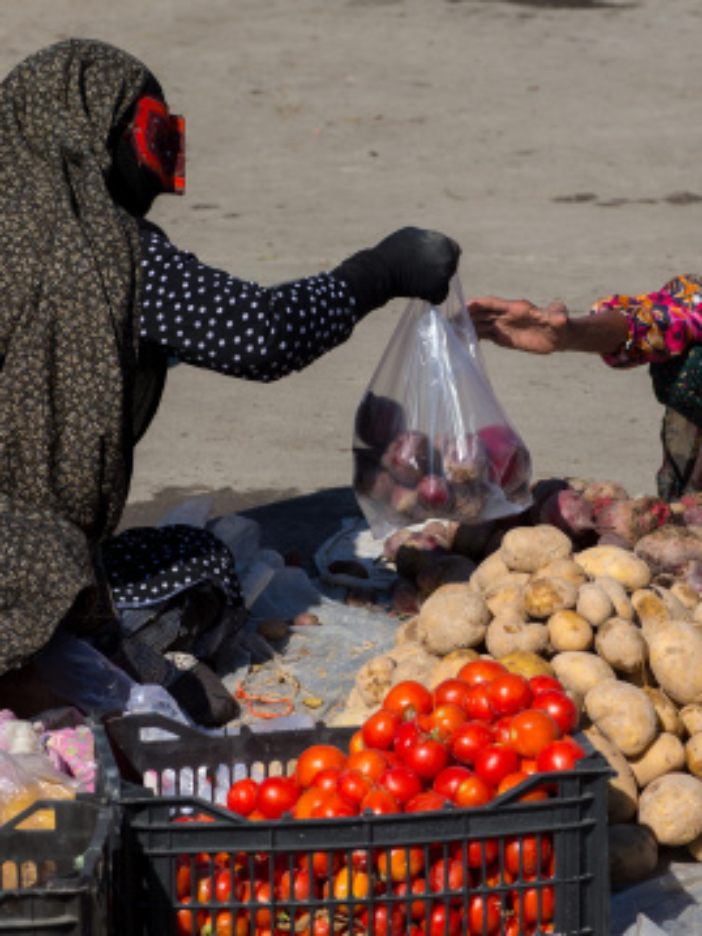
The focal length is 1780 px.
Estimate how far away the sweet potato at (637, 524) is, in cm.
459.8
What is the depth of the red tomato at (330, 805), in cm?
277.9
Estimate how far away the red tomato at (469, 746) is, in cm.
290.2
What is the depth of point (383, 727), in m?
3.012
